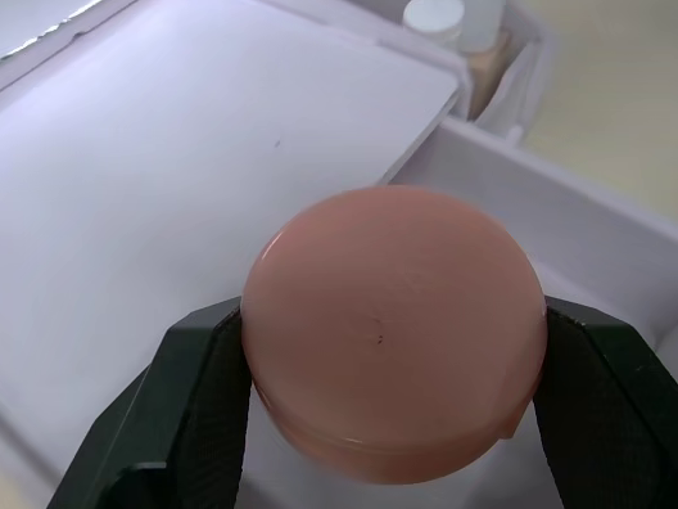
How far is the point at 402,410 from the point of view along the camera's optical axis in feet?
0.230

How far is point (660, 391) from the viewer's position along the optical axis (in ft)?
0.201

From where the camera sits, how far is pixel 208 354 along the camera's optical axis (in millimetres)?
71

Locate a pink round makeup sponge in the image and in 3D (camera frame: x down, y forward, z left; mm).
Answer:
(393,332), at (12, 77, -8)

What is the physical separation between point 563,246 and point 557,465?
0.316ft

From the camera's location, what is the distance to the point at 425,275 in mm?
83

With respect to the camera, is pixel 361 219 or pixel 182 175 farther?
pixel 182 175

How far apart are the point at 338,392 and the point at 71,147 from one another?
0.419 ft

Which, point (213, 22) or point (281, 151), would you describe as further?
point (213, 22)

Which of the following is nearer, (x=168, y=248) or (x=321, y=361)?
(x=321, y=361)

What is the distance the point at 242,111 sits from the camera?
15.8 cm

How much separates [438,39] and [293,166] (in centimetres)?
8.7

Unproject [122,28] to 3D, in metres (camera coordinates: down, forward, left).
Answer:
(-0.082, 0.185, 0.078)

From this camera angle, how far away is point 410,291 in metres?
0.082

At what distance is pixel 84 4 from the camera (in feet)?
0.595

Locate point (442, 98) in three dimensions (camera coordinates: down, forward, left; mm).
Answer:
(-48, 158, -32)

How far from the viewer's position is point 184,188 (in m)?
0.142

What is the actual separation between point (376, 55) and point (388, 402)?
131 millimetres
